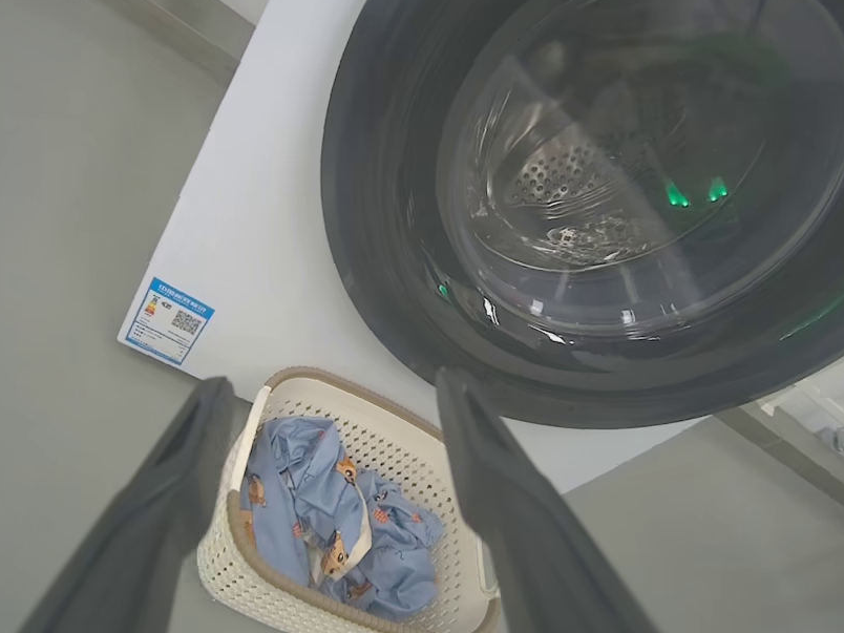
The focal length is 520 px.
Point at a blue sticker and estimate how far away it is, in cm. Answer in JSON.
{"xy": [169, 322], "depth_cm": 52.1}
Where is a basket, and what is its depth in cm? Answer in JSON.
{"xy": [394, 443], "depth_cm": 58.0}
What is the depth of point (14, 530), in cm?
41.0
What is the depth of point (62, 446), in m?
0.47
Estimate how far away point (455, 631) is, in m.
0.47
